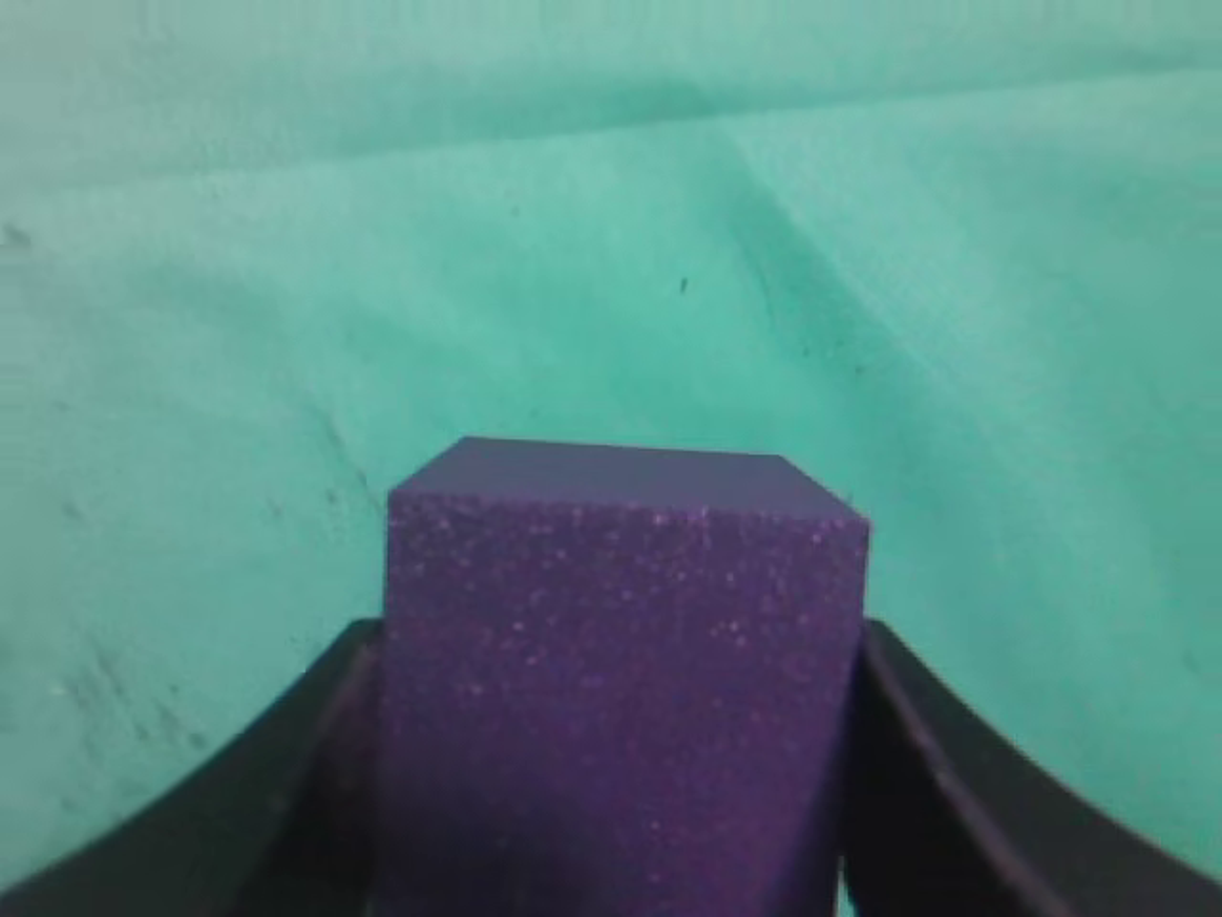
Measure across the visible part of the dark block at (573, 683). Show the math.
Physical span ≈ 5.1 cm
Edge pixels: (385, 676), (847, 694)
Span in pixels = √((847 - 385)² + (694 - 676)²) = 462 px
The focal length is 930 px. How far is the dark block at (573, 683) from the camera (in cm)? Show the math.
Depth = focal length × physical span / span in pixels = 930 × 5.1 / 462 = 10.3 cm
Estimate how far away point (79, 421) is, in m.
0.169
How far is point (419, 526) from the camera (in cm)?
10.5
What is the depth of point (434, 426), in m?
0.171
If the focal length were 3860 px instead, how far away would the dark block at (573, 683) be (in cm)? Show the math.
Depth = focal length × physical span / span in pixels = 3860 × 5.1 / 462 = 42.6 cm
